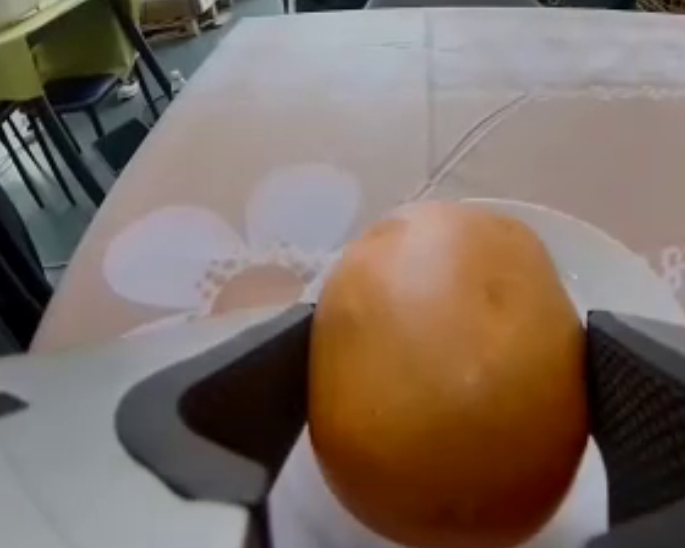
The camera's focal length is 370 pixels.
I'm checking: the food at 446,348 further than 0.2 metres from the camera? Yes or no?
No.
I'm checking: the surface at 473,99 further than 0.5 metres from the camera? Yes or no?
No.
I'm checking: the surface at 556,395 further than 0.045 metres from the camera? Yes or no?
Yes.
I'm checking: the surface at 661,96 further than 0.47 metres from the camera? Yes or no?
No.
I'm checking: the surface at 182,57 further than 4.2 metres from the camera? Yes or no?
No.
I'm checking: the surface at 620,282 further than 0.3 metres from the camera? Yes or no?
No.
